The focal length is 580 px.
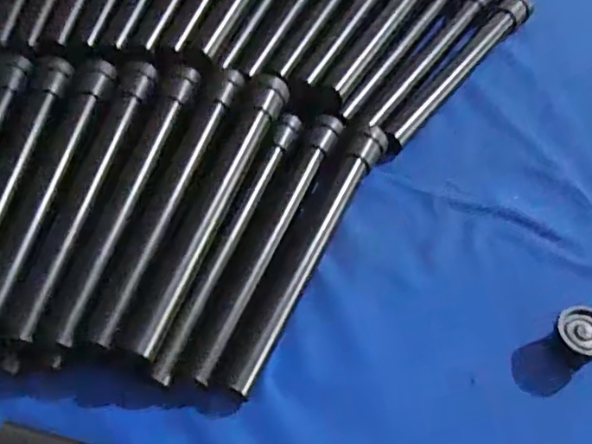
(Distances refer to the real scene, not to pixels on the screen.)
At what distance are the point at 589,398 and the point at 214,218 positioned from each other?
0.951 feet

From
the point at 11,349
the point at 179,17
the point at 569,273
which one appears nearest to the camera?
the point at 11,349

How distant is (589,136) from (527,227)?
125 millimetres

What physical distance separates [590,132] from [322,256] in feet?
0.928

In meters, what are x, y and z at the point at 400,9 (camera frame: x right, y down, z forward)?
(0.101, -0.204, 0.554)

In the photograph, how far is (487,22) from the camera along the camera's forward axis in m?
0.575

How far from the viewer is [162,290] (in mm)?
393

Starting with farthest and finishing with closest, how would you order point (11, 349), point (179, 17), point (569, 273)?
point (179, 17), point (569, 273), point (11, 349)

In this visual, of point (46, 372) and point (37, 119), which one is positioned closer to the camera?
point (46, 372)

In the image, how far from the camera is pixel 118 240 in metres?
0.410

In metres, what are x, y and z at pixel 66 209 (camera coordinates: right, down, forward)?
(-0.168, -0.009, 0.422)

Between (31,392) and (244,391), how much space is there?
0.458ft

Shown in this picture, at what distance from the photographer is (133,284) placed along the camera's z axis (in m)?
0.393

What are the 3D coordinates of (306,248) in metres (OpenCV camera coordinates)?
(0.008, 0.020, 0.433)

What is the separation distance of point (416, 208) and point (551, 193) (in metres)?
0.117

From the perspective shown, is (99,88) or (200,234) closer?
(200,234)

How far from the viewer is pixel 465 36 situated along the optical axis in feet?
1.855

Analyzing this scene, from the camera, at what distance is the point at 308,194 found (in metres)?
0.458

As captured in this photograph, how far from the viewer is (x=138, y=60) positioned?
49.1 cm

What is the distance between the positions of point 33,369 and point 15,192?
5.29 inches

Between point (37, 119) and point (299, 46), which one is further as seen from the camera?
point (299, 46)

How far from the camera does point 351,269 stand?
1.438ft

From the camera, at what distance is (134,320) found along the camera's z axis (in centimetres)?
37.9
